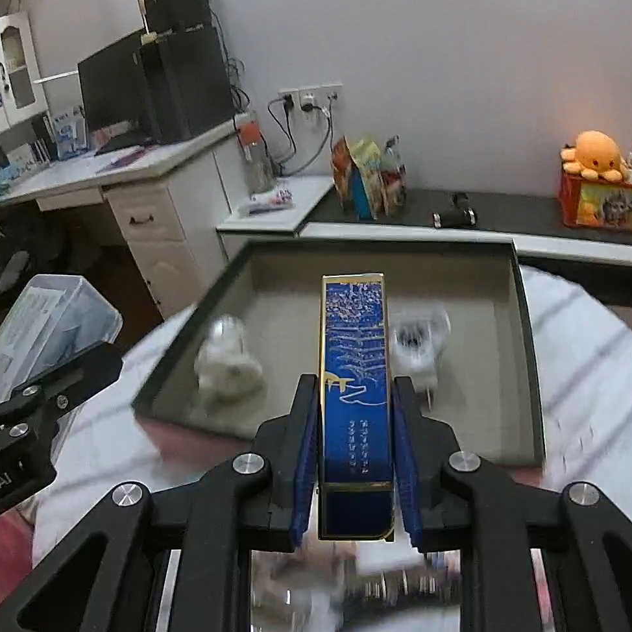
1. depth relative to the camera, the tray seen at (x=488, y=395) vs the box seen at (x=354, y=509): farther or closer?
[A] farther
[B] closer
A
2. In the wrist camera image, does the tray seen at (x=488, y=395) need to be moved right or left to be at the box seen at (x=354, y=509)?
[A] right
[B] left
B
3. Given a 3 cm finger opening, is the box seen at (x=354, y=509) too wide?
[A] No
[B] Yes
A
